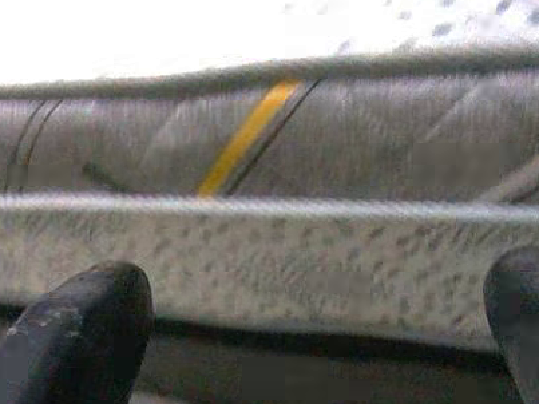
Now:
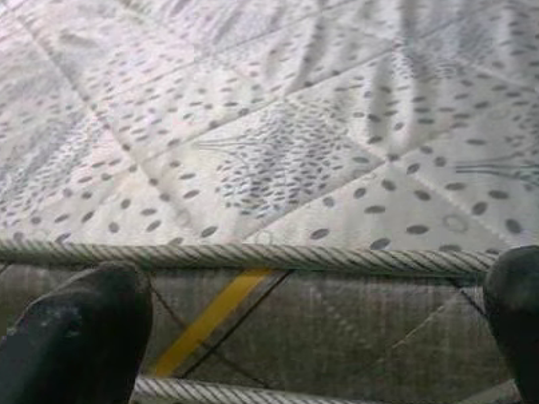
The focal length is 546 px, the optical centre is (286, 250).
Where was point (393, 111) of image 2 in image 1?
out of view
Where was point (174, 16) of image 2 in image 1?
out of view
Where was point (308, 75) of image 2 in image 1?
out of view
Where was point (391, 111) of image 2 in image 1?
out of view
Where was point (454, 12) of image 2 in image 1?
out of view
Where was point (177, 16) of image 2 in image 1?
out of view
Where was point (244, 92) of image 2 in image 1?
out of view
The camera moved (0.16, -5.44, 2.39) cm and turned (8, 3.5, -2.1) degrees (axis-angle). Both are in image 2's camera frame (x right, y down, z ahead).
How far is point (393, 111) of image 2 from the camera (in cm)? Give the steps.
Match in image 1: out of view, so can't triangulate
Estimated depth ≈ 31.4 cm
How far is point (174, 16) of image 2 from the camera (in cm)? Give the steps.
Match in image 1: out of view, so can't triangulate
Estimated depth ≈ 50.2 cm
